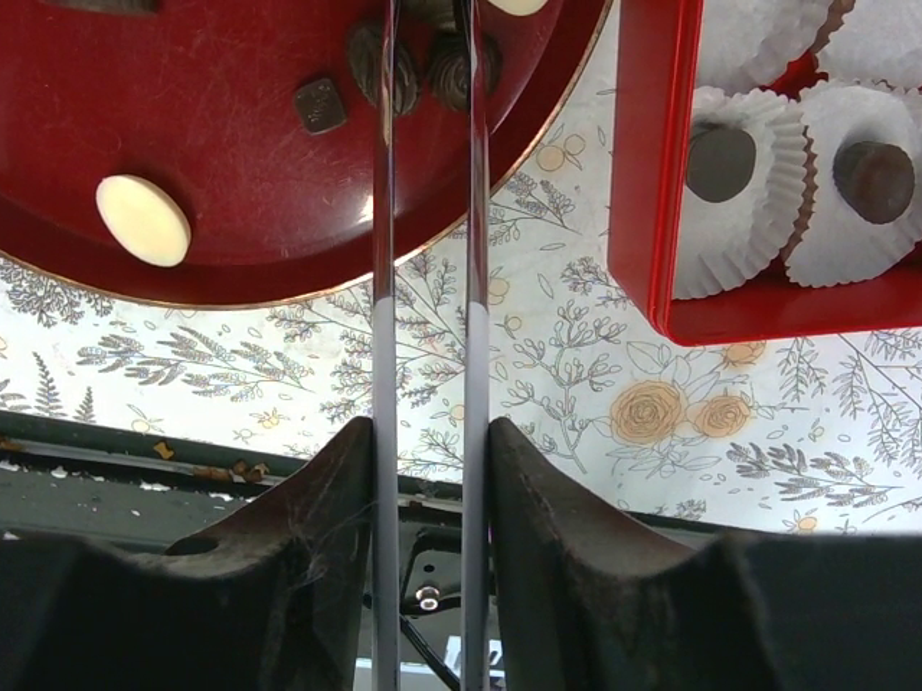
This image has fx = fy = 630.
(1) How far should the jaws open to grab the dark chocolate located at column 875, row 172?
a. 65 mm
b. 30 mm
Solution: b. 30 mm
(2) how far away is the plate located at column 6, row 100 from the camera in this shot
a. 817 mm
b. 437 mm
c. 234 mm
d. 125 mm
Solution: c. 234 mm
